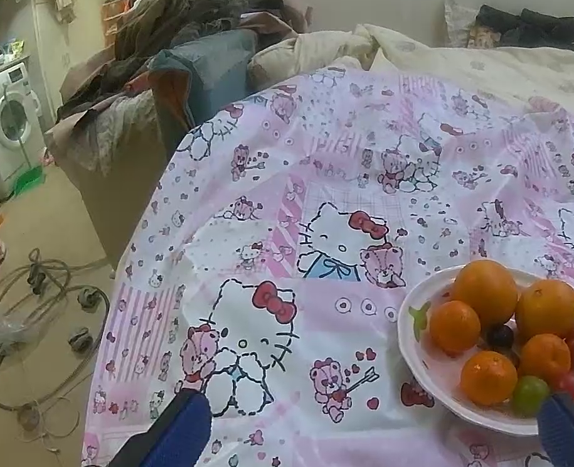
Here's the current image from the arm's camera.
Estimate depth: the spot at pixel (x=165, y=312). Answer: around 14.2 in
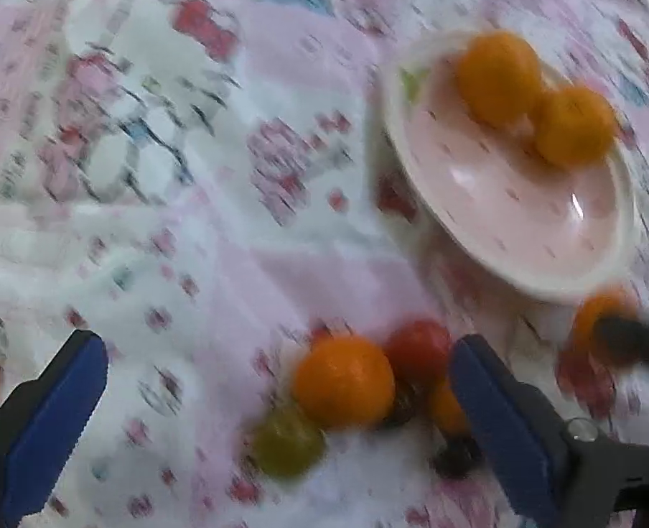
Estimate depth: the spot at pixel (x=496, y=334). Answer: around 8.9 in
